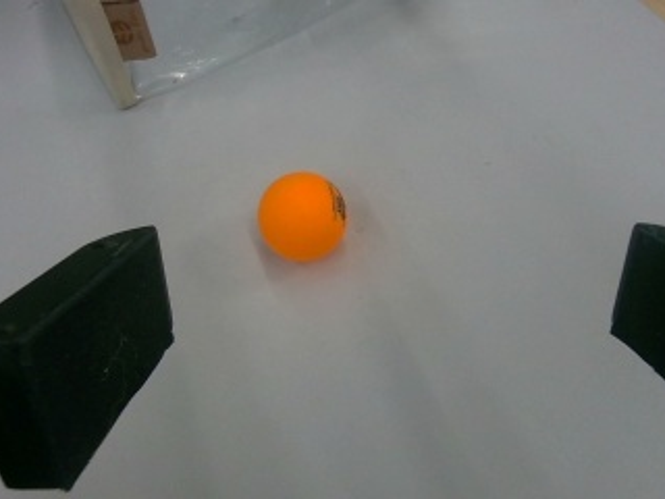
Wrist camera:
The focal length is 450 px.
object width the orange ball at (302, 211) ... 38 millimetres
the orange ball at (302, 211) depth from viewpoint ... 191 millimetres
